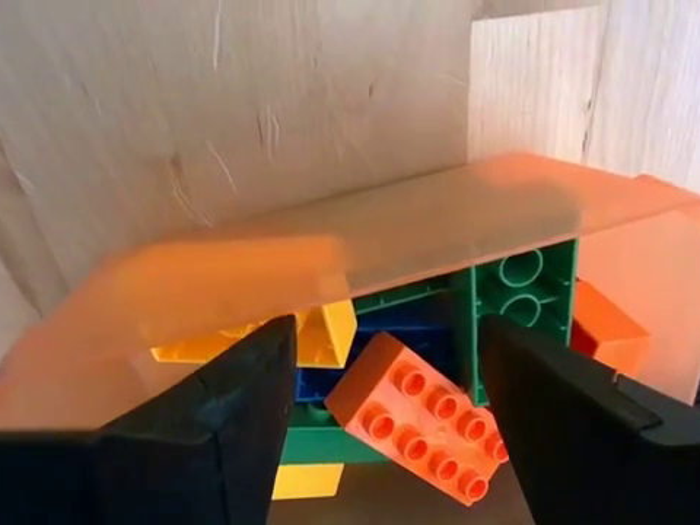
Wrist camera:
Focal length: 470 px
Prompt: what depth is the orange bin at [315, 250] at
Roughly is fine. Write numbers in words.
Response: Twelve centimetres

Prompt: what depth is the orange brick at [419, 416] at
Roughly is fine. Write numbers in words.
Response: Fifteen centimetres

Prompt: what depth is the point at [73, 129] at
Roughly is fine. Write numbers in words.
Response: Fourteen centimetres

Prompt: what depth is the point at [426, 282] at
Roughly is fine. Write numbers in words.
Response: Sixteen centimetres

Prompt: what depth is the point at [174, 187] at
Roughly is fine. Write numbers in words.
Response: Fifteen centimetres

